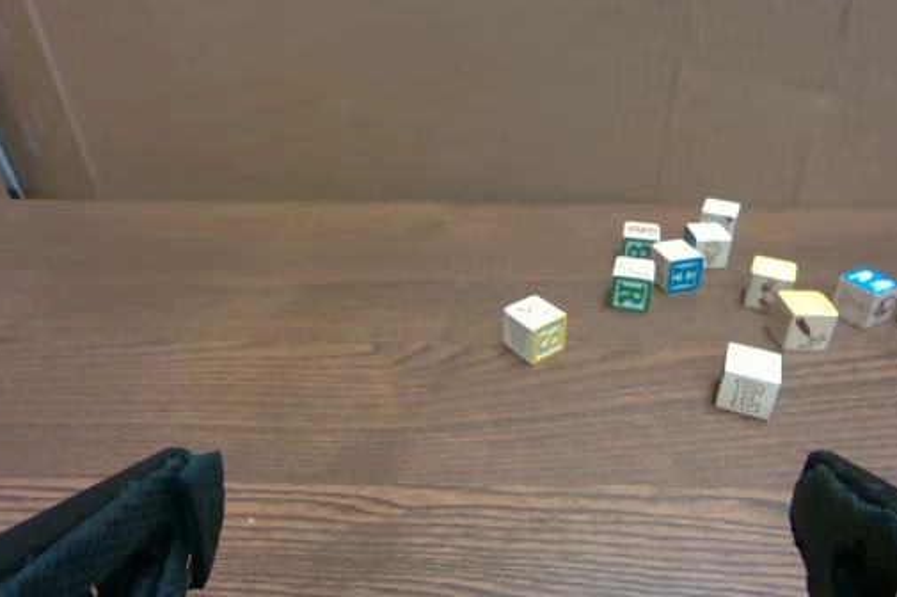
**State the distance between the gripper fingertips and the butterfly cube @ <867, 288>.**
The gap is 42.0 centimetres.

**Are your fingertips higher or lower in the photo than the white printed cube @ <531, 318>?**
In the photo, the fingertips appear lower than the white printed cube @ <531, 318>.

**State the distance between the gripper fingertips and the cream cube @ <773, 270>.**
The gap is 40.3 centimetres.

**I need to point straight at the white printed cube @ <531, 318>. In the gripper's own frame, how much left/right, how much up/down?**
You'd move 3.1 centimetres to the right and 11.9 centimetres down.

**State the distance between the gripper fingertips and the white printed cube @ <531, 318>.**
The gap is 28.6 centimetres.

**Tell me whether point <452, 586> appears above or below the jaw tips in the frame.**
Point <452, 586> appears below the jaw tips in the frame.

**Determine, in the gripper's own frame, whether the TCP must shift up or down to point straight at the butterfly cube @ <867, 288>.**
For pointing at the butterfly cube @ <867, 288>, the required vertical shift in the gripper's frame is down.

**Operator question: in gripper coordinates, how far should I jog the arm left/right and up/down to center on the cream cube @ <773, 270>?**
Aligning the claw with the cream cube @ <773, 270> in the tool frame takes 21.7 centimetres to the right and 11.3 centimetres down.

